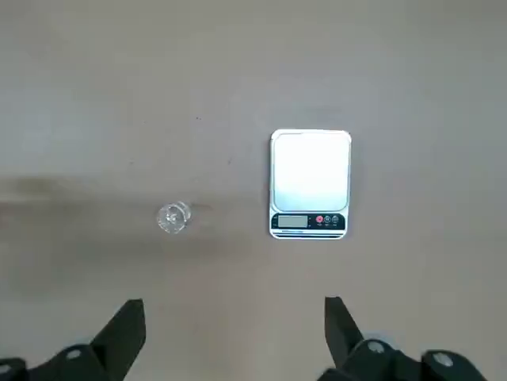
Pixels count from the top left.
The planar move that aligns the end effector with the electronic scale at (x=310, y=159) is 0.108 m to the right and 0.067 m up.
The forward offset of the electronic scale from the gripper's fingertips along the gripper's pointing direction is 0.403 m.
